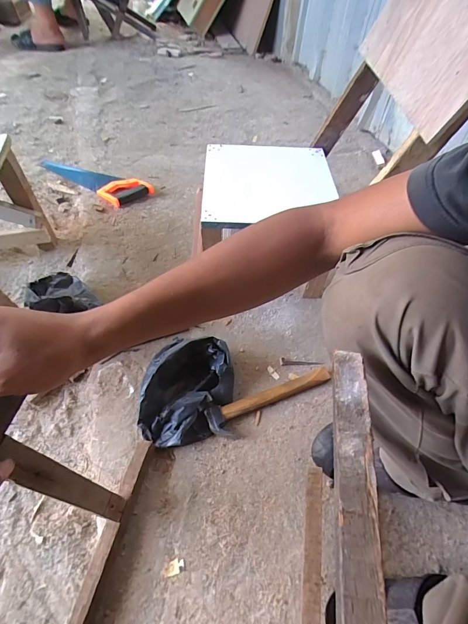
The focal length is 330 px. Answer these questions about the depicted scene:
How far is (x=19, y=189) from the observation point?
725mm

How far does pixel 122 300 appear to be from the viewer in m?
0.281

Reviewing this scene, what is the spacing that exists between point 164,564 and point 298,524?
0.203 meters

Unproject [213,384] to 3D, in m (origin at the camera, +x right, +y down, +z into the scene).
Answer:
(-0.036, 0.129, 0.593)

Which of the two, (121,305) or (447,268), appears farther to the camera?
(121,305)

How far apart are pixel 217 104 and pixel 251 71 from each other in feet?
1.291

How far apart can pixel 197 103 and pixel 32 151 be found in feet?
2.188

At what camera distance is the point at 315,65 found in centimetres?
155.5

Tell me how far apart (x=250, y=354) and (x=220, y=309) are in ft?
1.230

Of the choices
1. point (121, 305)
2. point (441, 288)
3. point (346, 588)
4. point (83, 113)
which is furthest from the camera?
point (83, 113)

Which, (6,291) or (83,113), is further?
(83,113)

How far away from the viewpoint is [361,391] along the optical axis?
0.239 metres

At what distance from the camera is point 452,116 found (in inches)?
16.87

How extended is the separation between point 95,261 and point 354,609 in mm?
816

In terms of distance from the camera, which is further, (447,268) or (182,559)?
(182,559)

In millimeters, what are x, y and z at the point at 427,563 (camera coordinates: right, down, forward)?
(280, 363, 481)

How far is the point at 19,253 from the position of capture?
2.822 feet

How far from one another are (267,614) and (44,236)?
84.9 centimetres

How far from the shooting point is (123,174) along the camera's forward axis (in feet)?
3.504

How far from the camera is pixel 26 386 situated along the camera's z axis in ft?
0.814

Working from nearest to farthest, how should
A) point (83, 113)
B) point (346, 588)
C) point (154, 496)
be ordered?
point (346, 588), point (154, 496), point (83, 113)

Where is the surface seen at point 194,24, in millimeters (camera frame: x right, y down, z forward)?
(-204, -1484, 1724)

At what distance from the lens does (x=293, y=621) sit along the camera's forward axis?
17.26 inches
